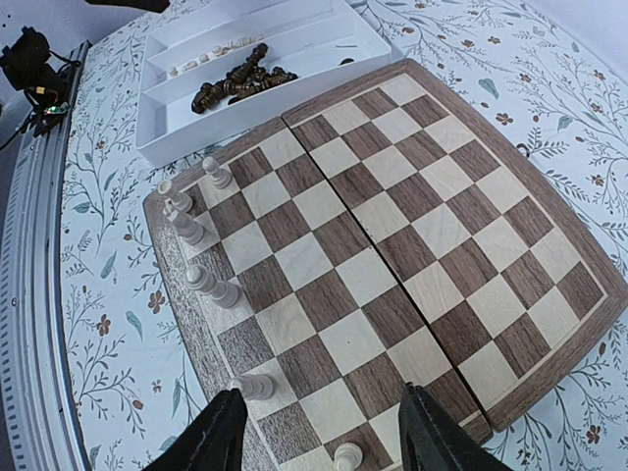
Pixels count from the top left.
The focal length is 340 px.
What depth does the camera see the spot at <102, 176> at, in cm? 33.0 centimeters
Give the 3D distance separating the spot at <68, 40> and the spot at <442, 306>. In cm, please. 88.8 centimeters
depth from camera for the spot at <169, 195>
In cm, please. 25.9 centimeters
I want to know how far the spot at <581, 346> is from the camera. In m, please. 0.158 meters
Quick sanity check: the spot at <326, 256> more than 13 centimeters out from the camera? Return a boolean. true
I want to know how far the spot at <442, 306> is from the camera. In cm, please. 18.9 centimeters
